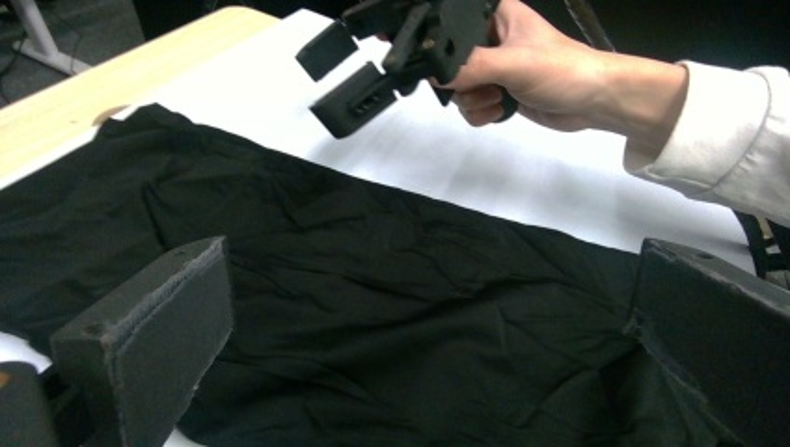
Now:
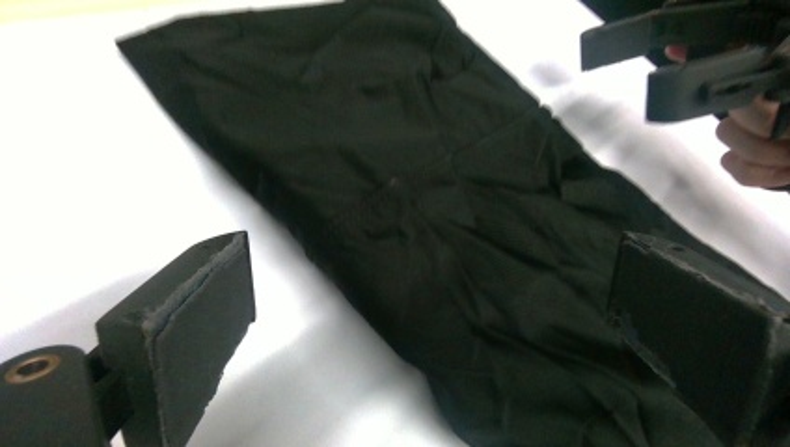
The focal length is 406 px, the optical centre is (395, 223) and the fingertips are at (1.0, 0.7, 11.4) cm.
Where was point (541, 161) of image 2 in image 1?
[271, 204]
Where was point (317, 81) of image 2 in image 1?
[66, 224]
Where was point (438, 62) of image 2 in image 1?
[178, 159]
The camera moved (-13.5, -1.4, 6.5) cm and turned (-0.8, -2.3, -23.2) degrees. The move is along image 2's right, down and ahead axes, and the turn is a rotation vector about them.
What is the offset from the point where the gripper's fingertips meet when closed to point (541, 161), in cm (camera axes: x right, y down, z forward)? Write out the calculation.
In image 1: (271, 204)
Lens distortion: small
With the camera's turn undone = (271, 204) rotated by (0.8, 2.3, 23.2) degrees = (306, 155)
Shift in x = 306 - 541 = -235 px
Pixels from centre = 306 - 395 = -89 px
Depth = (focal length · move right - pixels from centre · move ahead) / shift = (406 · (-13.5) - (-89) · 6.5) / (-235) = (-5481 - (-578.5)) / (-235) = -4902.5 / (-235) = 20.9 cm
Right of the camera = (x - centre x) · depth / focal length = (541 - 395) · 20.9 / 406 = 7.5 cm
Down from the camera = (y - centre y) · depth / focal length = (161 - 223) · 20.9 / 406 = -3.2 cm
From the fingertips = (right, down, depth) - fingertips = (7.5, -3.2, 20.9) - (1.0, 0.7, 11.4) = (6.5, -3.9, 9.5) cm
Between the fingers? no
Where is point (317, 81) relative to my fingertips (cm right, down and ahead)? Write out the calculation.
In image 1: (66, 224)
Lens distortion: small
With the camera's turn undone = (66, 224) rotated by (0.8, 2.3, 23.2) degrees = (117, 96)
Shift in x = 117 - 317 = -200 px
Pixels from centre = 117 - 395 = -278 px
Depth = (focal length · move right - pixels from centre · move ahead) / shift = (406 · (-13.5) - (-278) · 6.5) / (-200) = (-5481 - (-1807)) / (-200) = -3674 / (-200) = 18.4 cm
Right of the camera = (x - centre x) · depth / focal length = (317 - 395) · 18.4 / 406 = -3.5 cm
Down from the camera = (y - centre y) · depth / focal length = (81 - 223) · 18.4 / 406 = -6.4 cm
From the fingertips = (right, down, depth) - fingertips = (-3.5, -6.4, 18.4) - (1.0, 0.7, 11.4) = (-4.5, -7.1, 7.0) cm
Between the fingers? no
